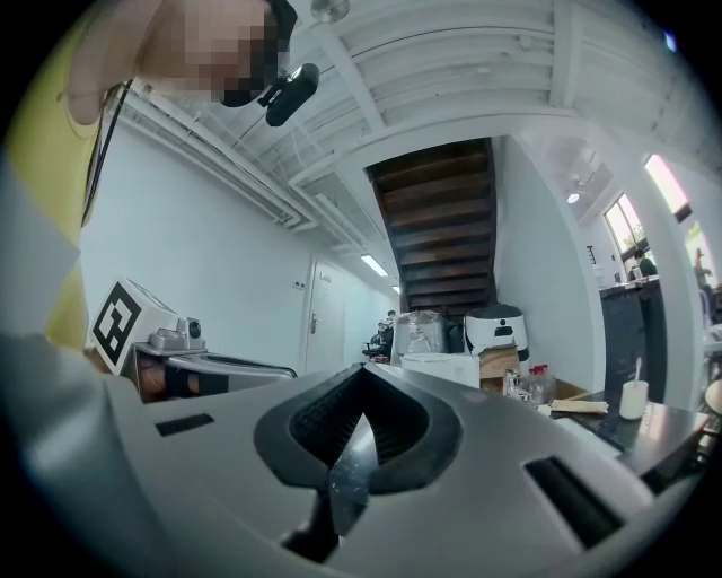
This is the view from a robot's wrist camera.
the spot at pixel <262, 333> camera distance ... 1910 millimeters
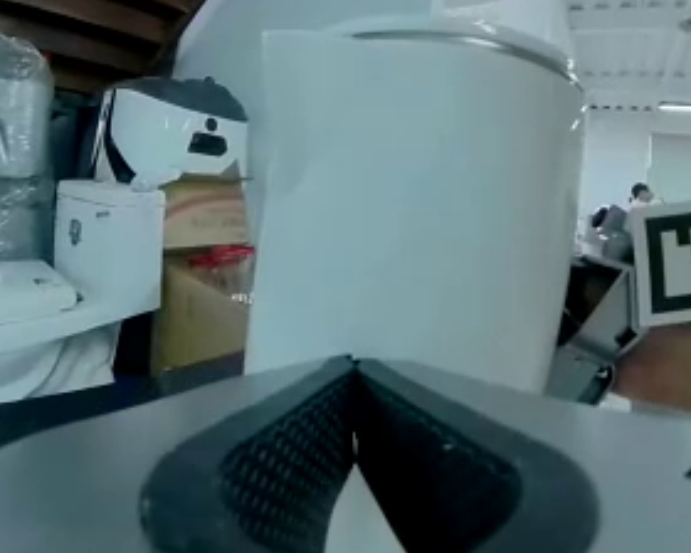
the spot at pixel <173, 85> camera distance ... 1171 millimeters
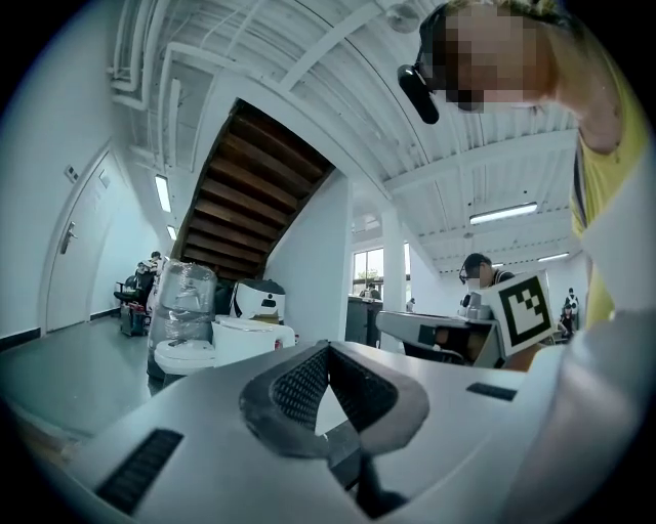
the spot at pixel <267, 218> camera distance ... 2044 millimeters
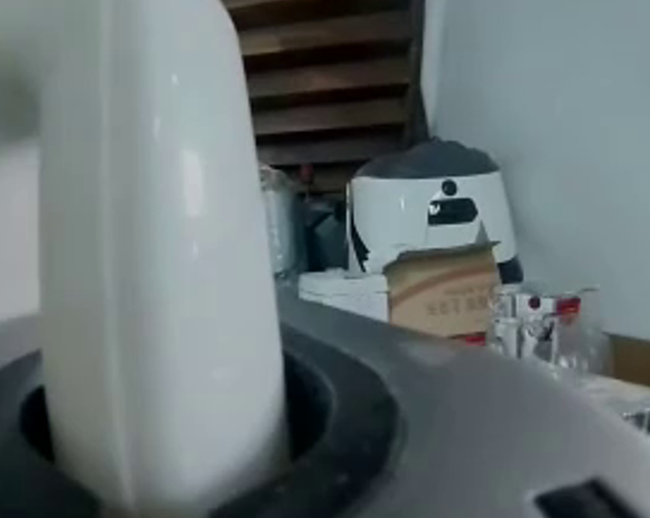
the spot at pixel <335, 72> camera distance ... 1929 millimeters
